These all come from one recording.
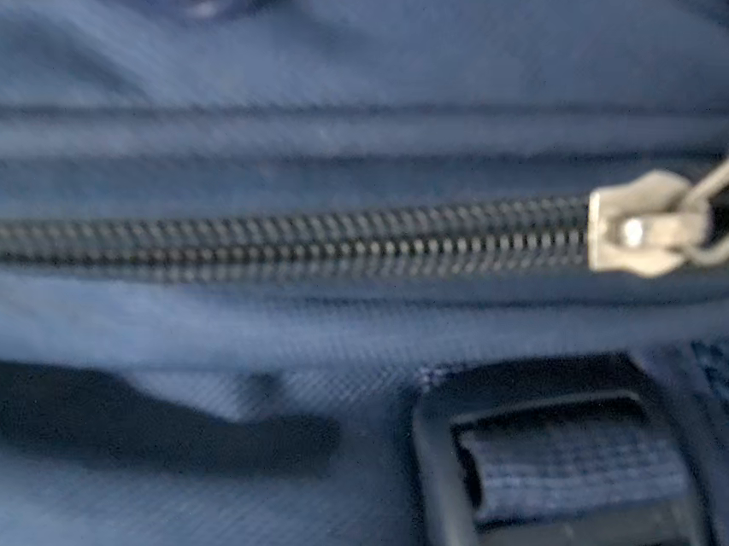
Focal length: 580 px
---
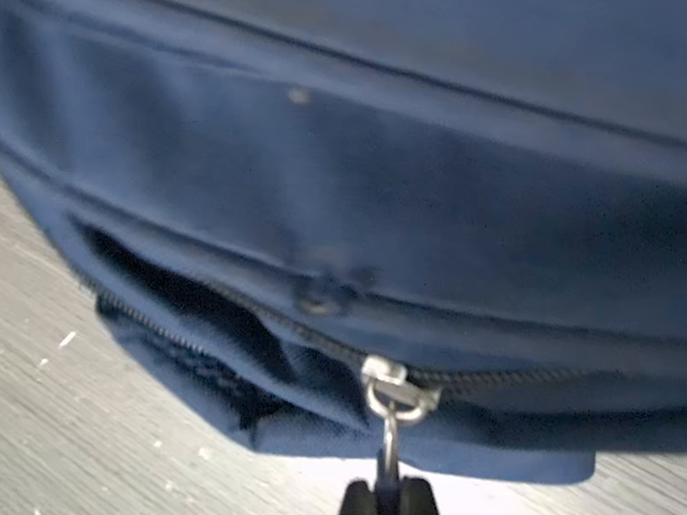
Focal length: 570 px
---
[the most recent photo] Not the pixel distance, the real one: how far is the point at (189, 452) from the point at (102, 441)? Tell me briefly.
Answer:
About 4.4 centimetres, straight-line.
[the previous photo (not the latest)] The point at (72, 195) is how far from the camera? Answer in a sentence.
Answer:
I'd estimate 6.2 centimetres.
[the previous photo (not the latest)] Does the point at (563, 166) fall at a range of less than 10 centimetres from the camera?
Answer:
Yes.
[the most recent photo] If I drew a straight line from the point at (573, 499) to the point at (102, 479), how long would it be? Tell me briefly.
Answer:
roughly 19.5 centimetres
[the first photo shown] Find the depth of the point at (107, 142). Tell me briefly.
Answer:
Somewhere near 6.2 centimetres.
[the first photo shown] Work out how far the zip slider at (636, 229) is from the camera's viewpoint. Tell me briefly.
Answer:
Maybe 6.4 centimetres.
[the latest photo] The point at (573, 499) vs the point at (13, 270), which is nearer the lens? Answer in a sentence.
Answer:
The point at (573, 499) is the nearer one.
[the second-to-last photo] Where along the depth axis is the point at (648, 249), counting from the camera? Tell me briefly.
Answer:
Around 6.4 centimetres.
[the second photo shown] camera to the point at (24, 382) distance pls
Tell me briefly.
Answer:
28.0 centimetres, roughly.
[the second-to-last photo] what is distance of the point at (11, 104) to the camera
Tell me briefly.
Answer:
Roughly 6.1 centimetres from the viewpoint.
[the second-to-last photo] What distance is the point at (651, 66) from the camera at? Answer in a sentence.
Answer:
That's 6.4 centimetres.
